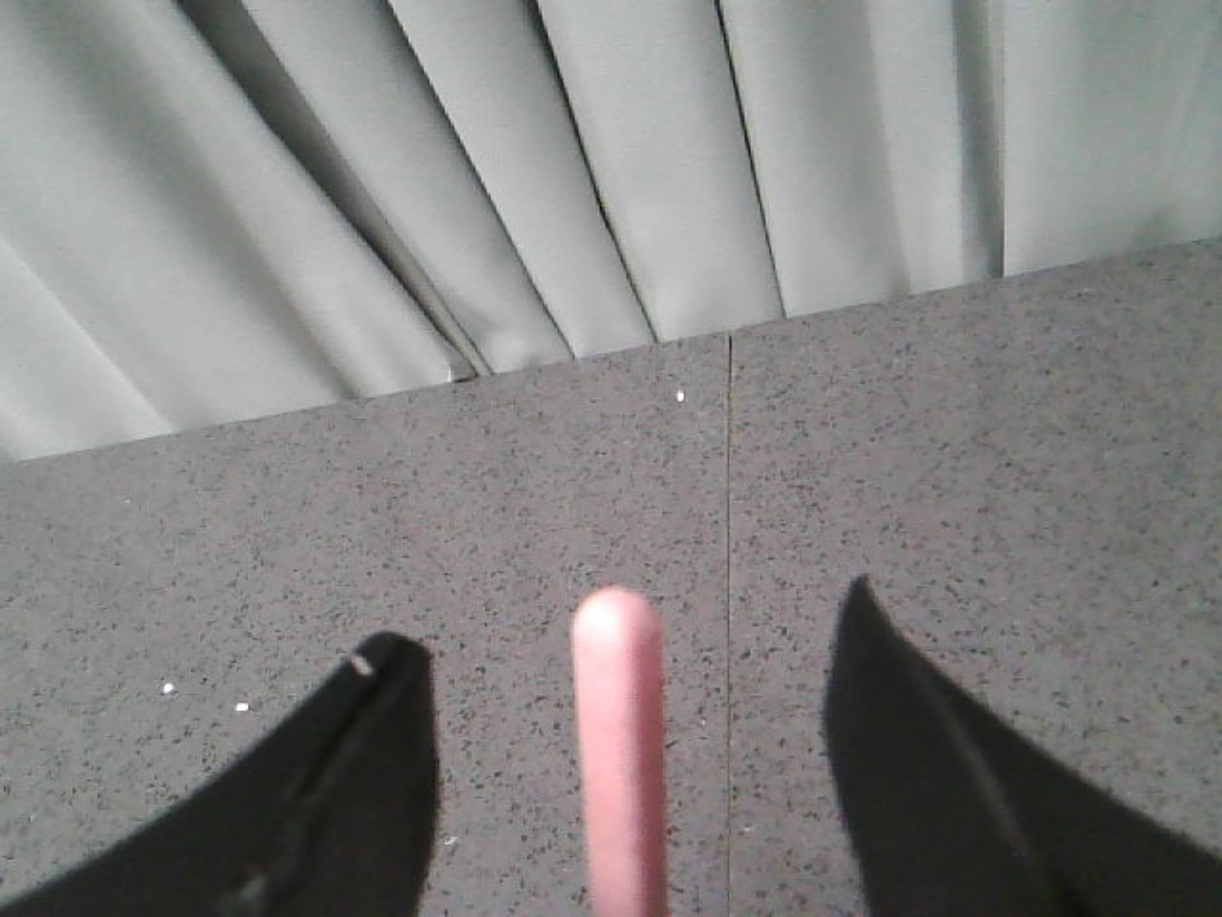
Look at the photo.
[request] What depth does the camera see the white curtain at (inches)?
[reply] 20.0
